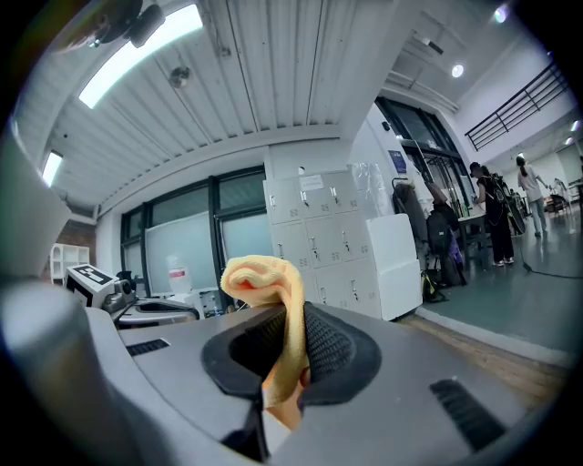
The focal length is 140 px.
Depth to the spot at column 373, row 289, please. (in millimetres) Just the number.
1171
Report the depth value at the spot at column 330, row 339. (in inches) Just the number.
2.5
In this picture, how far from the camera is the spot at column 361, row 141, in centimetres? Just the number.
191.7
